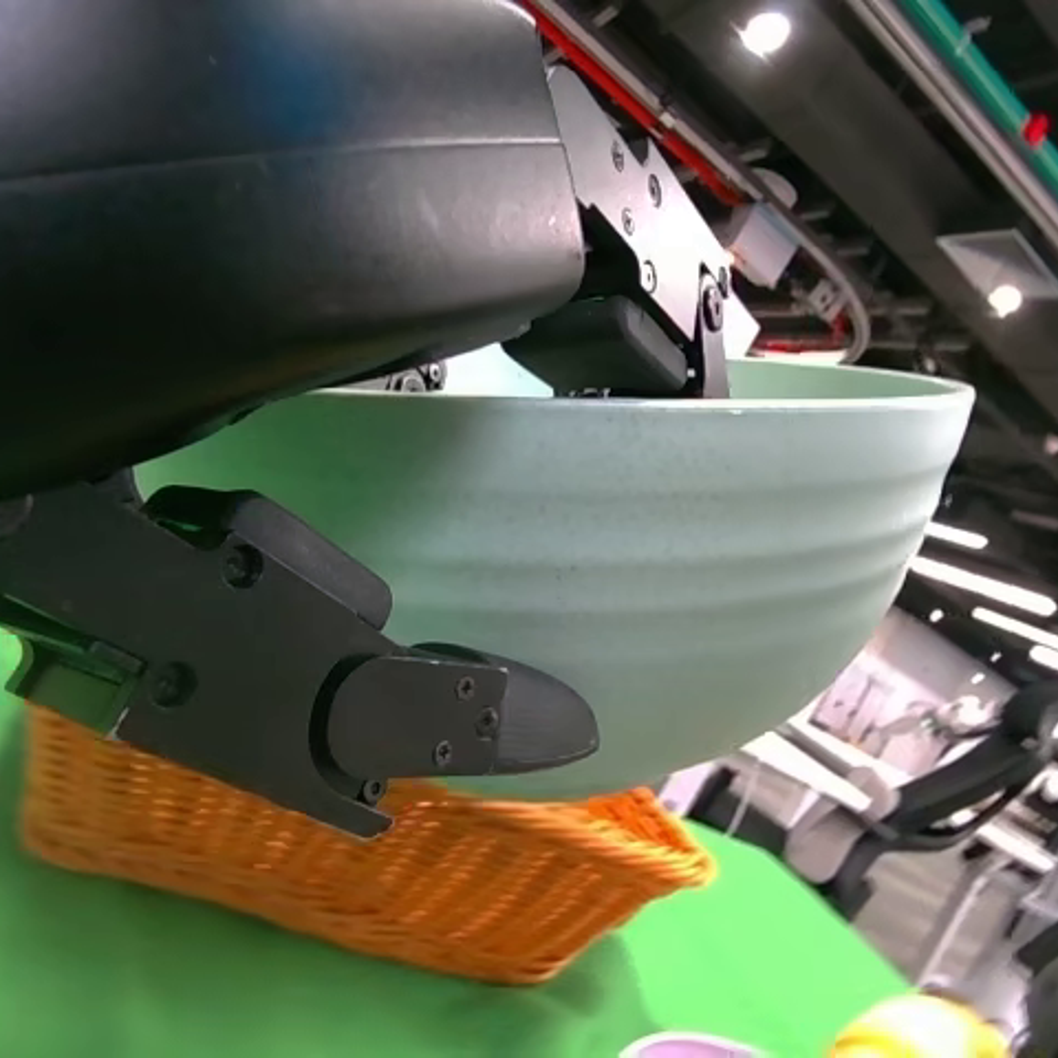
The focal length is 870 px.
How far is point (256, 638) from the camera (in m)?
0.097
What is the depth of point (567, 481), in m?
0.131
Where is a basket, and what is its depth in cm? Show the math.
Position in the image: (488, 891)
Opposite edges: (24, 810), (655, 899)
Apparent size = √((655 - 24)² + (899 - 810)²) = 637 px
Real size ≈ 23.9 cm
Depth = focal length · real size / apparent size = 870 · 23.9 / 637 = 32.6 cm
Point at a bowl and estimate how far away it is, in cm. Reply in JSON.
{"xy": [492, 501], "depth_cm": 13.1}
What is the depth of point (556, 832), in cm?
32.9
